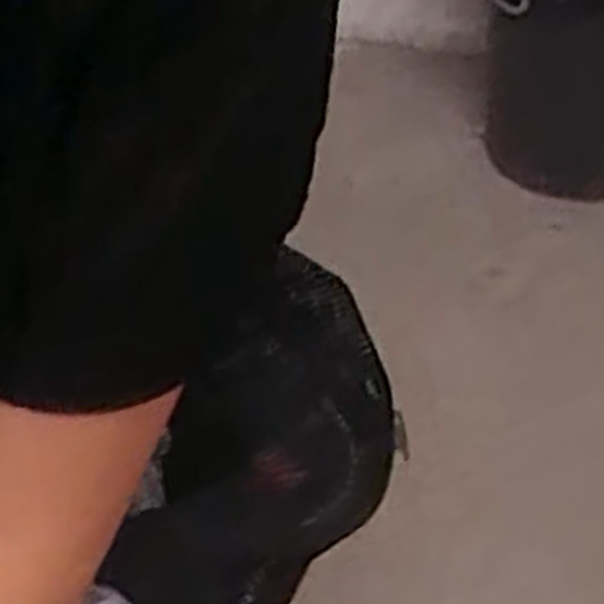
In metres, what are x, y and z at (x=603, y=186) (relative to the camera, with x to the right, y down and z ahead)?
(0.314, -0.120, 1.252)

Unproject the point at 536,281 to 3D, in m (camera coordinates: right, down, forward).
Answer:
(0.247, -0.021, 1.257)

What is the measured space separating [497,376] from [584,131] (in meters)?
0.29

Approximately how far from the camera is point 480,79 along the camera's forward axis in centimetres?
134.0

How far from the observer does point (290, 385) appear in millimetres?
555

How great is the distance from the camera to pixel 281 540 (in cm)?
50.1

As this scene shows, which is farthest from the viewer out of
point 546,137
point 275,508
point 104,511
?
point 546,137

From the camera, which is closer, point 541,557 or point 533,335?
point 541,557

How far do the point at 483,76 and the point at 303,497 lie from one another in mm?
905

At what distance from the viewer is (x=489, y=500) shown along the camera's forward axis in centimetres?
97.9

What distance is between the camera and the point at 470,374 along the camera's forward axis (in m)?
1.15

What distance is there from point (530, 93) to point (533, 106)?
1.4 centimetres

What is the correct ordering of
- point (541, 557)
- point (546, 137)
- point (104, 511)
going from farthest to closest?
point (546, 137)
point (541, 557)
point (104, 511)

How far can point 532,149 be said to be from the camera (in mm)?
1304

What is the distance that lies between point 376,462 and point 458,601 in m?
0.42

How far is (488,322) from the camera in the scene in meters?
1.22

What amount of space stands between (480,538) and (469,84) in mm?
580

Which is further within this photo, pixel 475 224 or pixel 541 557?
pixel 475 224

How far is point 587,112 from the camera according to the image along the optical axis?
125.0 centimetres

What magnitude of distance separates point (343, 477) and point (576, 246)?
79.4 cm

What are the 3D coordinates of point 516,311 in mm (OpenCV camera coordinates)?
(223, 10, 1243)

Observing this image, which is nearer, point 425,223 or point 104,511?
point 104,511

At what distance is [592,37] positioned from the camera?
1249 millimetres
